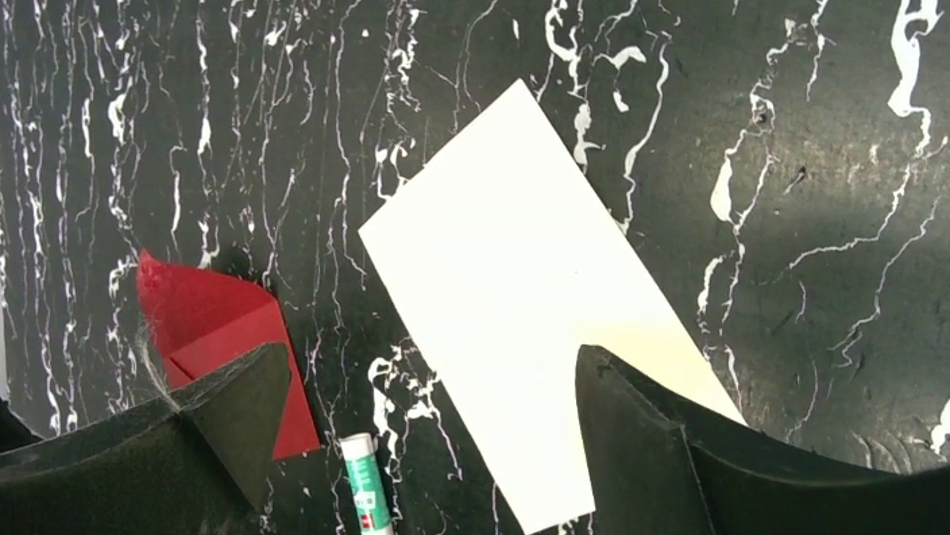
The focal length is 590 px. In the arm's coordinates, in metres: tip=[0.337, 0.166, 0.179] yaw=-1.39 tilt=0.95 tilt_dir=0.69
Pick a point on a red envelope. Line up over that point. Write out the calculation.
Red envelope: pixel (212, 315)
Spot straight below the gripper: (626, 298)
Error right in the image ≈ -0.327 m
Error up in the image ≈ -0.032 m
Image right, in the arm's axes = (cos(yaw), sin(yaw)) = (cos(-1.39), sin(-1.39)) = (0.180, -0.984)
Image up, in the arm's axes = (-sin(yaw), cos(yaw)) = (0.984, 0.180)
Move = error right · image right + error up · image up = -0.327 · (0.180, -0.984) + (-0.032) · (0.984, 0.180) = (-0.090, 0.316) m
New position = tip + move = (0.337, 0.166) + (-0.090, 0.316) = (0.247, 0.482) m
Distance to move = √((-0.090)² + 0.316²) = 0.329 m
Lined up before moving (within 0.02 m)? 0.329 ≥ 0.02, so no
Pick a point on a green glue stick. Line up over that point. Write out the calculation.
Green glue stick: pixel (375, 524)
Spot straight below the gripper: (626, 298)
Error right in the image ≈ -0.153 m
Error up in the image ≈ -0.153 m
Image right, in the arm's axes = (cos(yaw), sin(yaw)) = (cos(-1.39), sin(-1.39)) = (0.180, -0.984)
Image up, in the arm's axes = (-sin(yaw), cos(yaw)) = (0.984, 0.180)
Move = error right · image right + error up · image up = -0.153 · (0.180, -0.984) + (-0.153) · (0.984, 0.180) = (-0.178, 0.123) m
New position = tip + move = (0.337, 0.166) + (-0.178, 0.123) = (0.159, 0.289) m
Distance to move = √((-0.178)² + 0.123²) = 0.216 m
Lined up before moving (within 0.02 m)? 0.216 ≥ 0.02, so no
